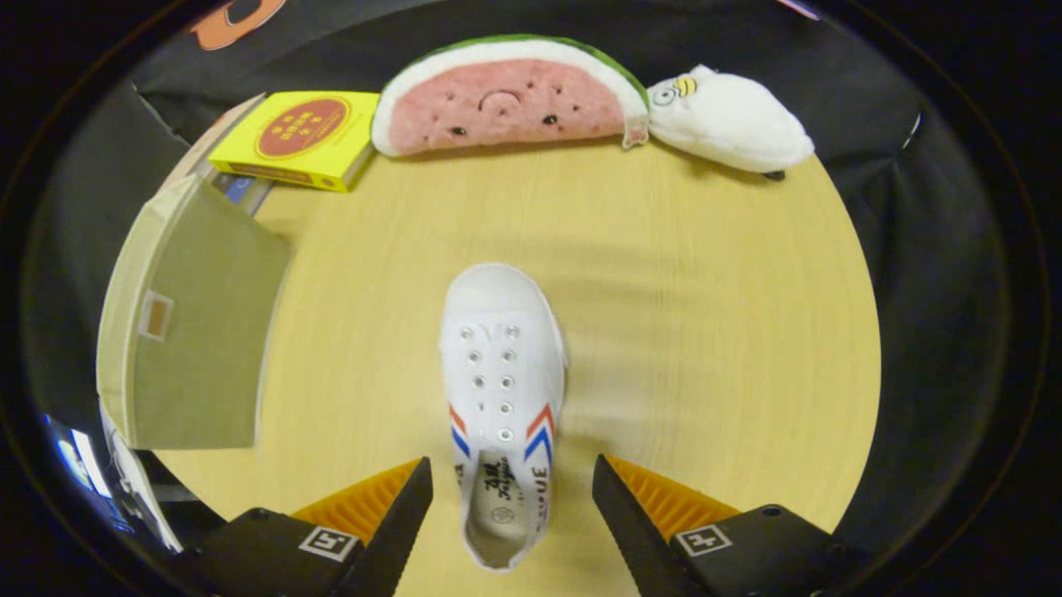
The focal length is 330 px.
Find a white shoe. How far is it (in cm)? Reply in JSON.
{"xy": [504, 397], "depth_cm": 19.7}
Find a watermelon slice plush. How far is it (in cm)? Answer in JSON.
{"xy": [508, 98], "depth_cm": 23.5}
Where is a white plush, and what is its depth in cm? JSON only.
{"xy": [731, 121], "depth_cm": 20.1}
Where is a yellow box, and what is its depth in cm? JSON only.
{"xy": [297, 138], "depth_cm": 28.3}
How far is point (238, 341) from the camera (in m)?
0.24
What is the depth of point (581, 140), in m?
0.32
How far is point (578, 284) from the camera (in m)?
0.26
